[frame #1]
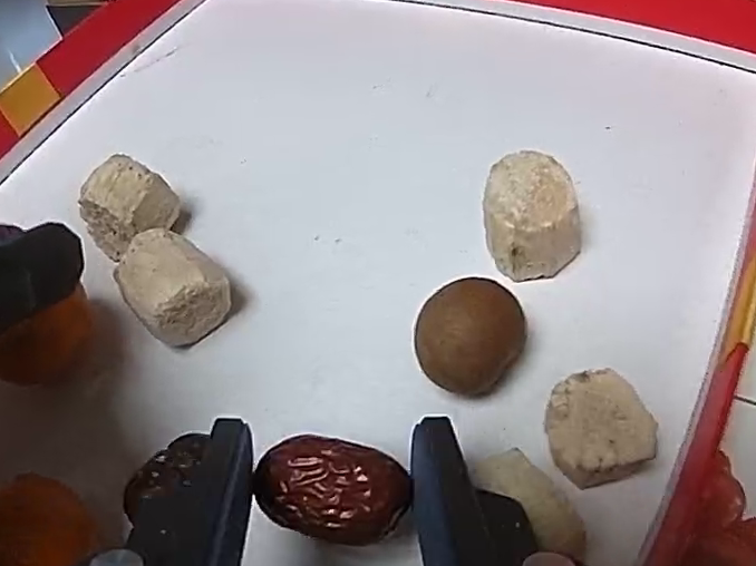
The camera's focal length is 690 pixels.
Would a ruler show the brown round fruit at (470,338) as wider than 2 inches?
No

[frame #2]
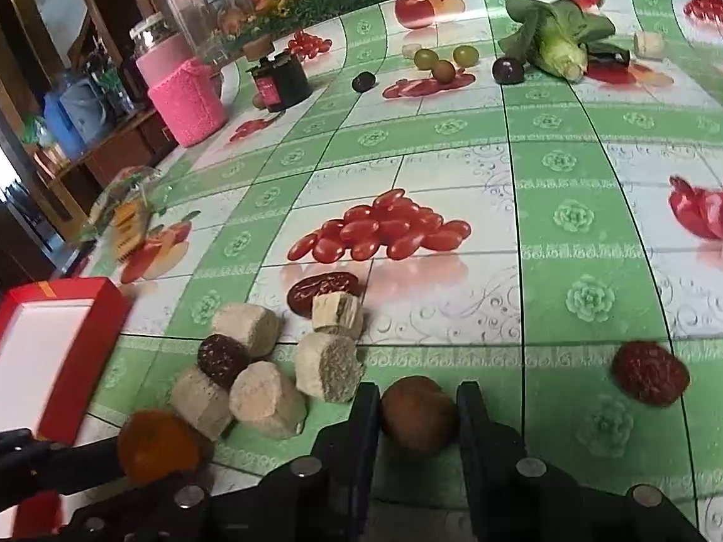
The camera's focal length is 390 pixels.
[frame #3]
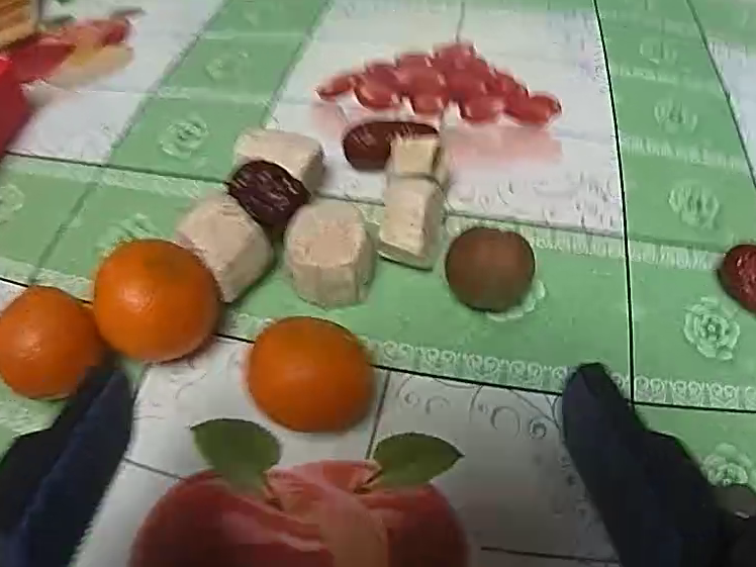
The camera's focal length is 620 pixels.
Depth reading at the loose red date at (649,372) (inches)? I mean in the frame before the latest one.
~4.1 inches

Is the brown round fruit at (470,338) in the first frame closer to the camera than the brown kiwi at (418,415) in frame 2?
No

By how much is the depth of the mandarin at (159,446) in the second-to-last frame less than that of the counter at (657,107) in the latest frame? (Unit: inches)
4.7 inches

